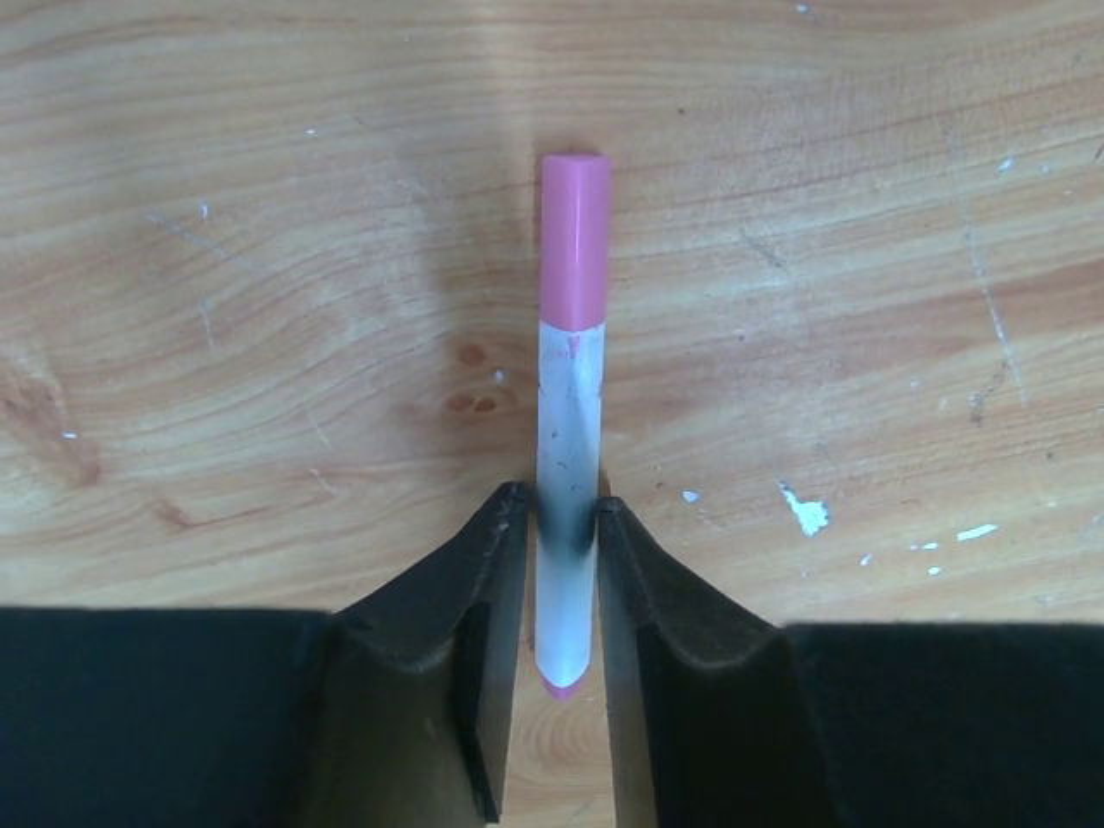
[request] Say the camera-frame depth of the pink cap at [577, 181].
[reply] Approx. 11.7 cm
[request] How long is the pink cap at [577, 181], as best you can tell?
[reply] Approx. 3.0 cm
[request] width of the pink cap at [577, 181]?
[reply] Approx. 1.2 cm
